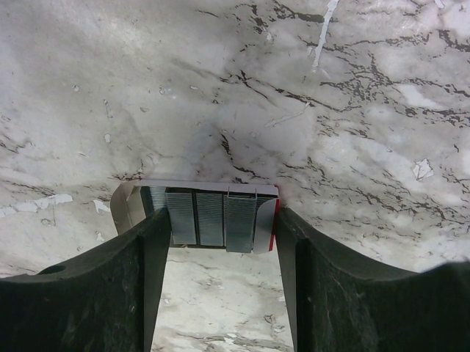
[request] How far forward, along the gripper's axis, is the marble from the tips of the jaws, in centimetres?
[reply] 1.4 cm
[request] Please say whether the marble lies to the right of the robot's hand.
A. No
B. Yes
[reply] B
